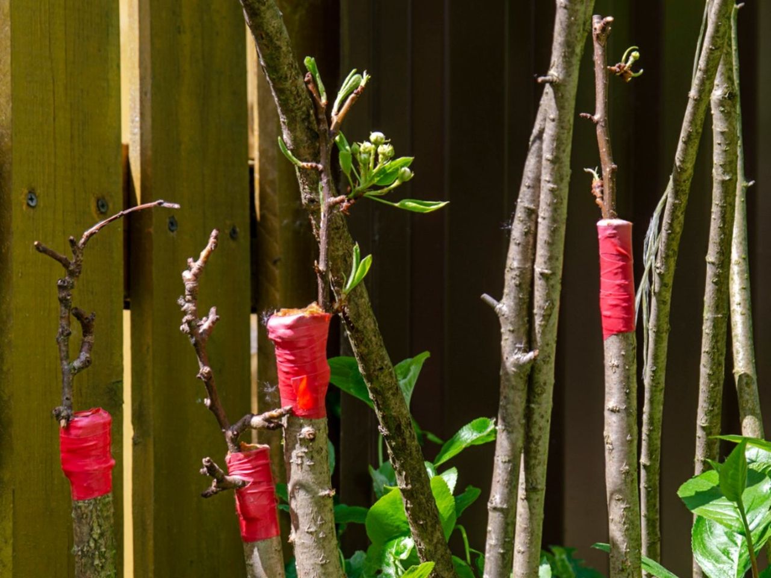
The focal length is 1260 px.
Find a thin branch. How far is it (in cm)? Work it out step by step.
Location: (203, 333)
Endpoints: (212, 232), (230, 451)
Size in pixels = sqrt((230 - 212)^2 + (451 - 232)^2) = 220 px
True size ≈ 12.0 cm
Distance from the camera = focal length * true size / size in pixels = 1260 * 12.0 / 220 = 68.7 cm
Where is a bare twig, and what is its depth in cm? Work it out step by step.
Location: (81, 316)
Endpoints: (55, 418), (96, 223)
Size in pixels = sqrt((96 - 55)^2 + (418 - 223)^2) = 199 px
True size ≈ 11.4 cm
Distance from the camera = focal length * true size / size in pixels = 1260 * 11.4 / 199 = 72.2 cm
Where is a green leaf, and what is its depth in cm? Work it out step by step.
Location: (411, 203)
Endpoints: (364, 195), (449, 202)
Size in pixels = sqrt((449 - 364)^2 + (202 - 195)^2) = 85 px
True size ≈ 5.2 cm
Distance from the camera = focal length * true size / size in pixels = 1260 * 5.2 / 85 = 77.1 cm
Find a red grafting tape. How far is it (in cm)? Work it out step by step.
Location: (615, 276)
Endpoints: (614, 219), (618, 332)
Size in pixels = sqrt((618 - 614)^2 + (332 - 219)^2) = 113 px
True size ≈ 7.5 cm
Distance from the camera = focal length * true size / size in pixels = 1260 * 7.5 / 113 = 83.6 cm
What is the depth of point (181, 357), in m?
1.205
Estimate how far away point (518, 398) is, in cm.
84.1
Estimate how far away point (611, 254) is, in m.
0.835
